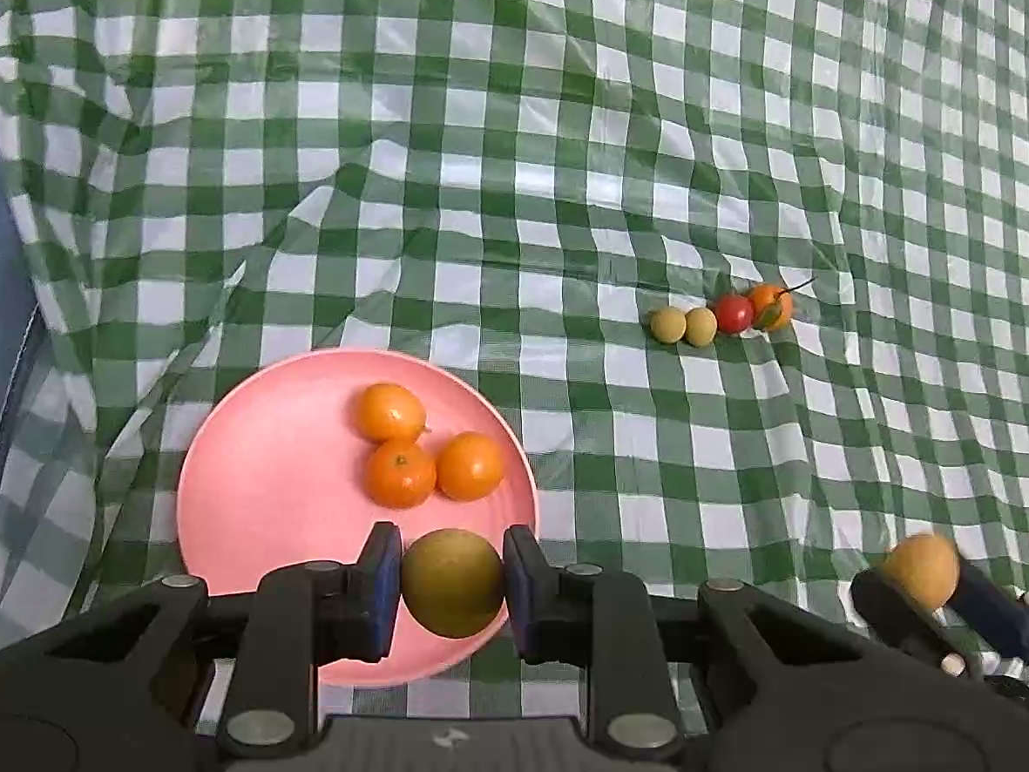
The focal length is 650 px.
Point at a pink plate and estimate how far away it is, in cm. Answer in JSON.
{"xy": [271, 493], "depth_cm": 35.2}
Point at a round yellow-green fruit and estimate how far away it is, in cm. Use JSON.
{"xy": [450, 572], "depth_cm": 12.4}
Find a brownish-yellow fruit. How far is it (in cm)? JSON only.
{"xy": [924, 564], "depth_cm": 15.5}
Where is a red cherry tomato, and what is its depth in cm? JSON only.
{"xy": [731, 308], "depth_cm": 46.6}
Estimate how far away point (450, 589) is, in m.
0.123
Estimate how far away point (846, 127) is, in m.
0.529
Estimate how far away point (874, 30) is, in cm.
49.8
